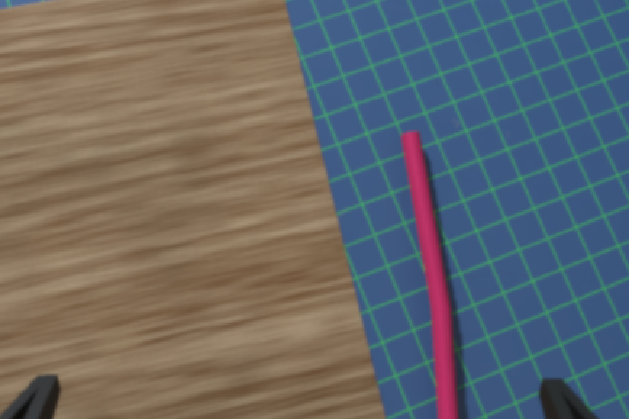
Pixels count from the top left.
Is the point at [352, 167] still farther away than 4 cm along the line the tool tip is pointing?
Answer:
yes
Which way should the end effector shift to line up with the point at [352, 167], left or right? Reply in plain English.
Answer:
Right for the point at [352, 167].
